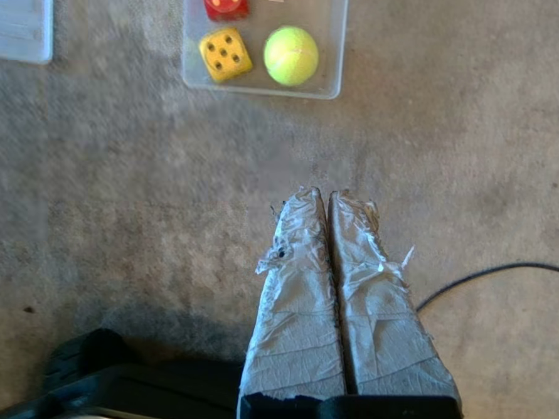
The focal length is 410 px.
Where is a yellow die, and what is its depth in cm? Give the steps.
Position in the image: (226, 57)
Edges: (215, 31), (234, 77)
Size in the image = √((234 - 215)² + (77 - 31)²) = 50 px
Actual size ≈ 5.6 cm
Depth = focal length · actual size / size in the image = 410 · 5.6 / 50 = 45.9 cm
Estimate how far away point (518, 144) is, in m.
0.568
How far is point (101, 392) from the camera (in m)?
0.392
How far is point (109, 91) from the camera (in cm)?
53.7
